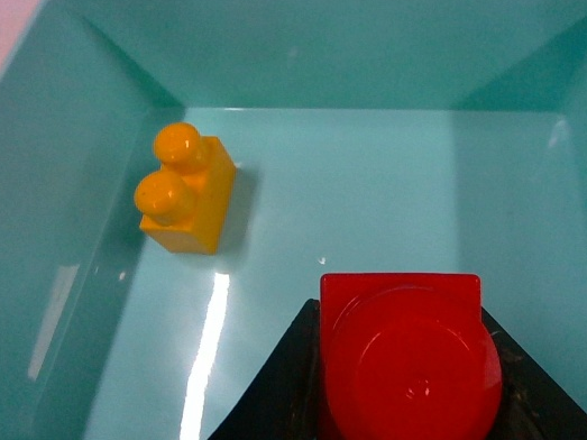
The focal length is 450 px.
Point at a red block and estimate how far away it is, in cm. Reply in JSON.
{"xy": [403, 353], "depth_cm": 7.0}
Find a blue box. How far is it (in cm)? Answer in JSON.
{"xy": [83, 66], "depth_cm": 26.4}
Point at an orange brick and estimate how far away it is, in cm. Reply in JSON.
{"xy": [186, 190], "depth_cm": 23.7}
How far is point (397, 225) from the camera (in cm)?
26.7
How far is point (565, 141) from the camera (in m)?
0.28
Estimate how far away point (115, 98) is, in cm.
28.8
